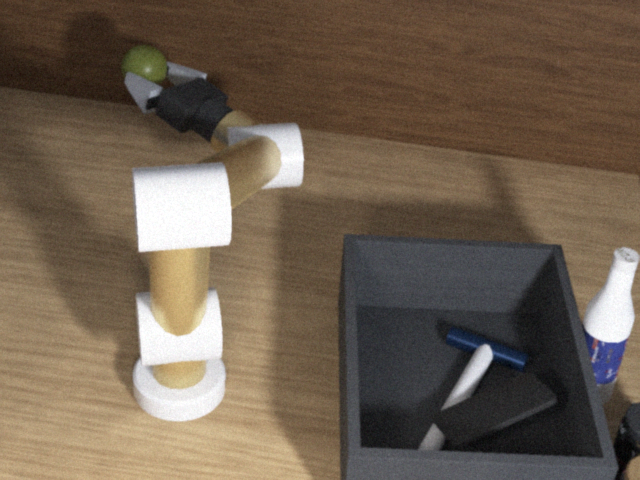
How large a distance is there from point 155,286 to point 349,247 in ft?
1.088

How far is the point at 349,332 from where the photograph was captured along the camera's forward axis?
4.757ft

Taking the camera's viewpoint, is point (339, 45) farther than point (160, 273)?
Yes

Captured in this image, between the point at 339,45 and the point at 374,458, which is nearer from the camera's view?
the point at 374,458

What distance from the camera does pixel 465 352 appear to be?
160.5 cm

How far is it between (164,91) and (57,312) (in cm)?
34.5

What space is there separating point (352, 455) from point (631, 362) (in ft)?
1.679

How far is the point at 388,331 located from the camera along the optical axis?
5.346ft

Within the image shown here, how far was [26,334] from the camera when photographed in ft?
5.204

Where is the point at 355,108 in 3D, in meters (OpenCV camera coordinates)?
(0.060, -0.223, 1.989)

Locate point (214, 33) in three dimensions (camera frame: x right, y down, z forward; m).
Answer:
(-0.175, -0.342, 1.945)

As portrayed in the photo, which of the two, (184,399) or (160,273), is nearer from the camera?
(160,273)

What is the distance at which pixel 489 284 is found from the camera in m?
1.644

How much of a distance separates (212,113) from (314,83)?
0.353 m

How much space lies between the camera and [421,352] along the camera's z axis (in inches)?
62.99

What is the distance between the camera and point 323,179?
1914 mm

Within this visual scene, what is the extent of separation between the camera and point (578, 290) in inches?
68.07
